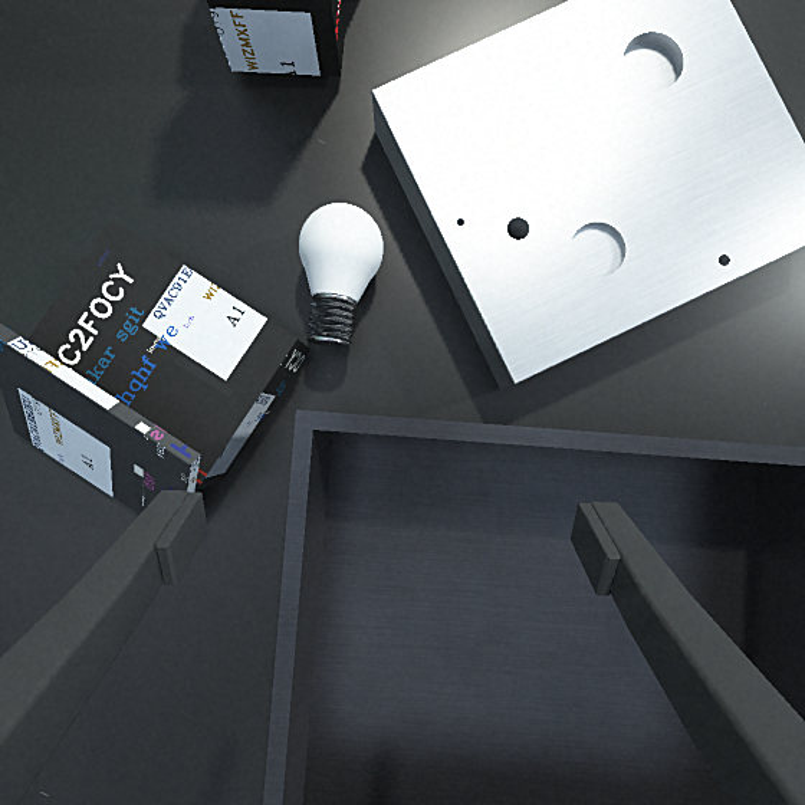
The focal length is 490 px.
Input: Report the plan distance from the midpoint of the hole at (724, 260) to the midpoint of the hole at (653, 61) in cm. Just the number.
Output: 12
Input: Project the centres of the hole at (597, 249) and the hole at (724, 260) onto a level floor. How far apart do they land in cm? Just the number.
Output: 7
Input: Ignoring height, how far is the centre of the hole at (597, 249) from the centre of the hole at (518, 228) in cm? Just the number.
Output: 4
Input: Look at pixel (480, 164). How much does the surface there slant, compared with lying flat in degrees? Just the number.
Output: 0
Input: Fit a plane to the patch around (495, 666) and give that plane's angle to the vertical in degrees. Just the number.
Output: 90
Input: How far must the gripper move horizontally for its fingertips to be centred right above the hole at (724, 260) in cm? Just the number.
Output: 21
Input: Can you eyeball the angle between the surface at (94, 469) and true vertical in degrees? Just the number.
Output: 43
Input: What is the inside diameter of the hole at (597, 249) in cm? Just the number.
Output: 3
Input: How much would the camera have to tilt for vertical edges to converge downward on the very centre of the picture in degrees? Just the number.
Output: 3
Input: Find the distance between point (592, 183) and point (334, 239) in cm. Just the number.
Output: 14
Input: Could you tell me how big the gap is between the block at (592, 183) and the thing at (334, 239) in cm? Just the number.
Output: 3
